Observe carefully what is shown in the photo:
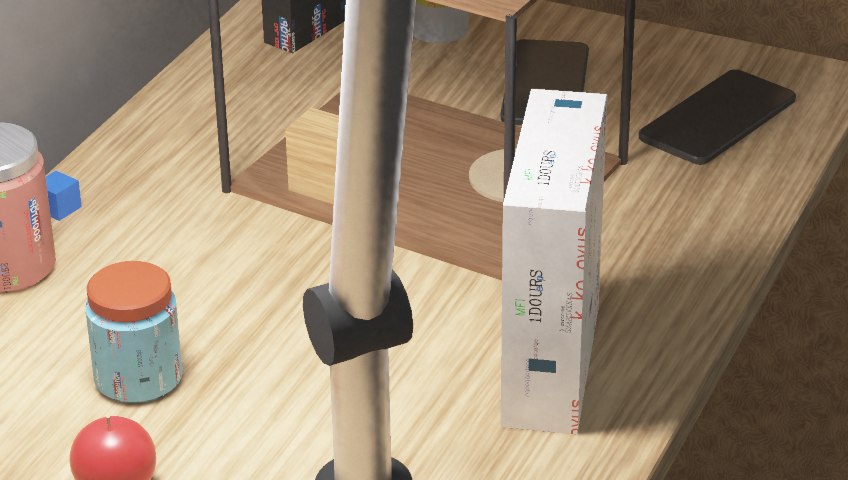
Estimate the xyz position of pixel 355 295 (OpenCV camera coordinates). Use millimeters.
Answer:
(-45, 37, 1449)

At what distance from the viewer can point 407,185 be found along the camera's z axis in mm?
1950

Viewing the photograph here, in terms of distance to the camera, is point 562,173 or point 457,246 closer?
point 562,173

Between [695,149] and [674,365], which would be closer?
[674,365]

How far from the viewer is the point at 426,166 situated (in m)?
1.976

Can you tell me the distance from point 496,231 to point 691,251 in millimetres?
168

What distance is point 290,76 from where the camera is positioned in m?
2.125

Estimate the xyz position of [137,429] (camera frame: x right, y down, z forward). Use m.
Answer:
(-0.209, 0.138, 1.596)

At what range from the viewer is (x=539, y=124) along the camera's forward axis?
1651mm

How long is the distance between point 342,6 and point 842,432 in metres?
0.795

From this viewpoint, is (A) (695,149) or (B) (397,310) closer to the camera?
(B) (397,310)

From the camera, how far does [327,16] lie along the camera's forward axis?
2.187m

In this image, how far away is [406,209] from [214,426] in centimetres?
32.6

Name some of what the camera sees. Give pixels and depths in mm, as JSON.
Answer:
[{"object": "jar", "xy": [133, 332], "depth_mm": 1661}, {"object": "phone", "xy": [717, 116], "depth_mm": 2038}]

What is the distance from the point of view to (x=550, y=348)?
5.334ft

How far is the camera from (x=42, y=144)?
2080mm

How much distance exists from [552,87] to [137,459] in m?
0.674

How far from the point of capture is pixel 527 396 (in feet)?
5.429
